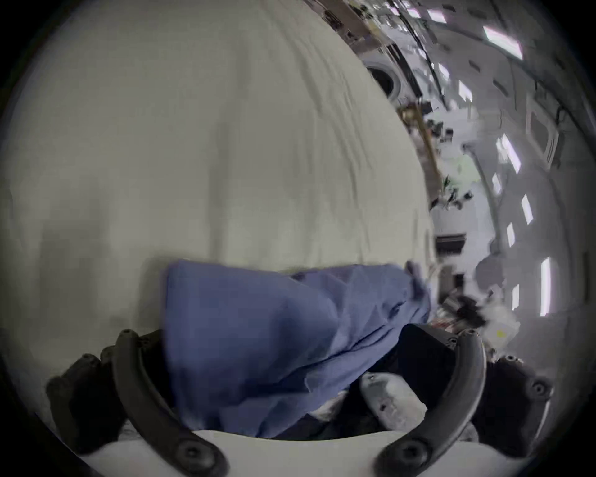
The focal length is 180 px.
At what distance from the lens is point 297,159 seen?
0.15m

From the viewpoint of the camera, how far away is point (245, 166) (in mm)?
118

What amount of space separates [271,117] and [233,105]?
0.124 feet

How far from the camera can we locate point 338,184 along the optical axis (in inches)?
8.09

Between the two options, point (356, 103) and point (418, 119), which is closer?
point (356, 103)

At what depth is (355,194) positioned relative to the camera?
240mm

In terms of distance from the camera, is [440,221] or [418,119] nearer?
[418,119]

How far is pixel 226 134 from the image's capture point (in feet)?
0.35

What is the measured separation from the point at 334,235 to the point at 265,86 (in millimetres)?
175

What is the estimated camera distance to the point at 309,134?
6.68 inches

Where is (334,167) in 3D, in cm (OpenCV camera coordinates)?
(4.4, -8.7, 20.1)

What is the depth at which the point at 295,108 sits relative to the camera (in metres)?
0.15

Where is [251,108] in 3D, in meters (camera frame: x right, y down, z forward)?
(-0.039, -0.109, 0.119)

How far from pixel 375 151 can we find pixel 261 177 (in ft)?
1.09

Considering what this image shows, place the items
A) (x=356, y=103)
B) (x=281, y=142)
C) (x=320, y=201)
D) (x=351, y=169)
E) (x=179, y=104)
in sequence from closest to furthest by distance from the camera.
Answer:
(x=179, y=104)
(x=281, y=142)
(x=320, y=201)
(x=351, y=169)
(x=356, y=103)

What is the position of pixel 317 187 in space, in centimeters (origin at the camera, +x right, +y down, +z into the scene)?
(2.0, -5.3, 17.6)

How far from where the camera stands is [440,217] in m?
3.84

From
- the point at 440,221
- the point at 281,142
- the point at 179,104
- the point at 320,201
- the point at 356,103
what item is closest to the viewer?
the point at 179,104

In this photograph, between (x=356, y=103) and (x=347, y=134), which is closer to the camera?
(x=347, y=134)

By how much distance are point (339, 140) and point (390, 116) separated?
745mm

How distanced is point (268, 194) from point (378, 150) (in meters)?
0.36

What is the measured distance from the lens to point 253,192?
4.86 inches

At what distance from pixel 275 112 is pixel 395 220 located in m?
0.38
